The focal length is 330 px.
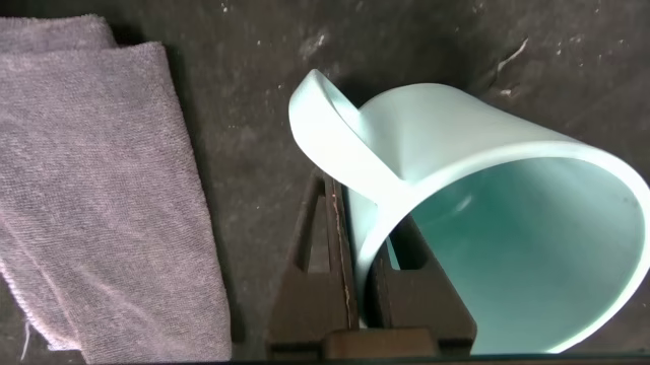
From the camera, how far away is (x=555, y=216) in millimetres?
109

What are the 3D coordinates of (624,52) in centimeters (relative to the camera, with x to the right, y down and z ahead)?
(15.3, -6.5, 16.3)

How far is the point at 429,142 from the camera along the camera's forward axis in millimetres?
80

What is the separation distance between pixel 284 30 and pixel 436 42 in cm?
7.0

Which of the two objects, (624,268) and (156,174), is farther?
(156,174)

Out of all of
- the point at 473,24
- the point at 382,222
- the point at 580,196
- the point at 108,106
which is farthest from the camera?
the point at 473,24

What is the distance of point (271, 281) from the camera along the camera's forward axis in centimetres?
19.4

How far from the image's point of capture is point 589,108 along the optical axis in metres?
0.174

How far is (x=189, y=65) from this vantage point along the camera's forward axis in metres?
0.144

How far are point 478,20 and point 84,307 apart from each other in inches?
9.30

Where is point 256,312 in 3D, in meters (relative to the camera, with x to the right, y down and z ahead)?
(-0.038, 0.081, 0.202)

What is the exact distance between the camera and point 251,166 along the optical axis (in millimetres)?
165

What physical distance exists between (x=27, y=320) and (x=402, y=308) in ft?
0.737

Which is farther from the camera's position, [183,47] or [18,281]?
[18,281]

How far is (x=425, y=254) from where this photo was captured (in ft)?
0.250

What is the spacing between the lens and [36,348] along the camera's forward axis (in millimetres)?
193

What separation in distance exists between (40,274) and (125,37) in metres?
0.126
